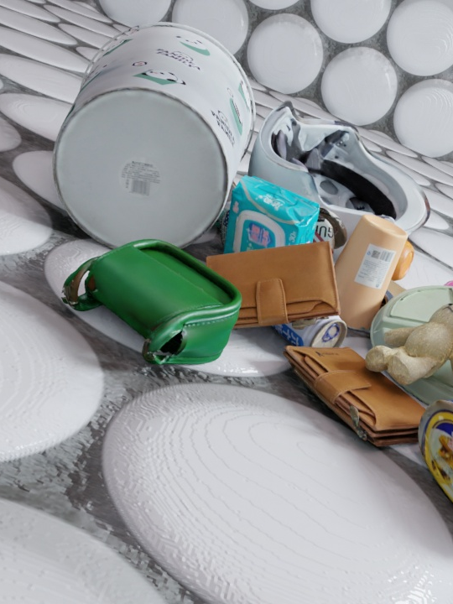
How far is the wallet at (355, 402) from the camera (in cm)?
71.6
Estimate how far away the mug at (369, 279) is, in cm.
91.2
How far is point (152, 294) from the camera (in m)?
0.643
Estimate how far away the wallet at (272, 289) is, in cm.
76.9
